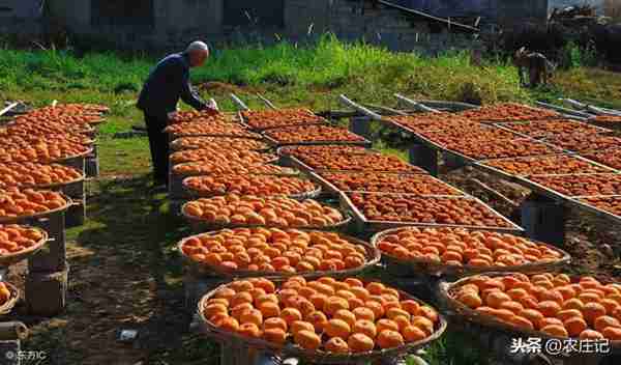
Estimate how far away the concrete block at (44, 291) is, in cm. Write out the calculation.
Edge pixels: (46, 273), (46, 316)
True size ≈ 27.9 cm
Apparent size = 316 - 273 = 43 px
Focal length ≈ 880 px
Depth = focal length * true size / apparent size = 880 * 27.9 / 43 = 571.0 cm
